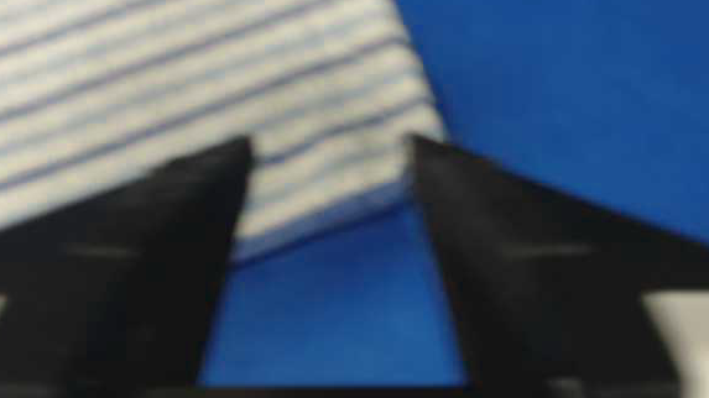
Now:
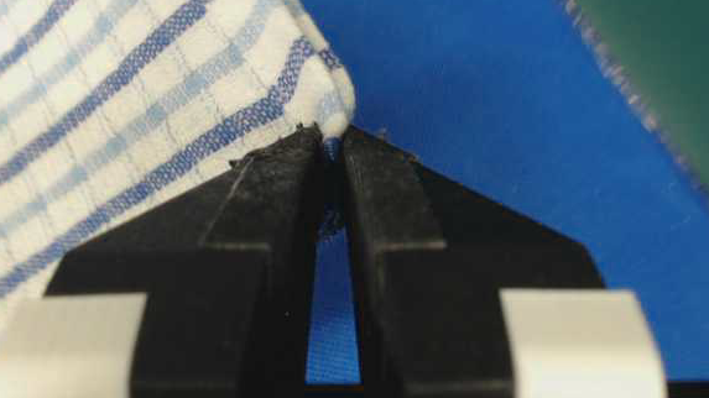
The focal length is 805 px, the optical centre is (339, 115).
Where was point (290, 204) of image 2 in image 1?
on the gripper
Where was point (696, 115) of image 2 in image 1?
out of view
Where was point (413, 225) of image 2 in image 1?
on the gripper
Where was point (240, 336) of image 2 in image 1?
on the gripper
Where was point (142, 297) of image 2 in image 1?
on the gripper
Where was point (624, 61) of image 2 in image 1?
out of view
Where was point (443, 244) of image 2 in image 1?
on the gripper
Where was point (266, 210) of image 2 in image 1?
on the gripper
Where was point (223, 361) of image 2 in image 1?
on the gripper
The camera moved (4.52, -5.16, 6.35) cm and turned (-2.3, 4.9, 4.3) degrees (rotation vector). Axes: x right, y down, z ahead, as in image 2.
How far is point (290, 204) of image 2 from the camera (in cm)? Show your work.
In image 1: it moves with the camera, so can't triangulate
Depth by eye ≈ 10.6 cm
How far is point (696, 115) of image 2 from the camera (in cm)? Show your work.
In image 1: out of view, so can't triangulate
Depth by eye ≈ 24.6 cm
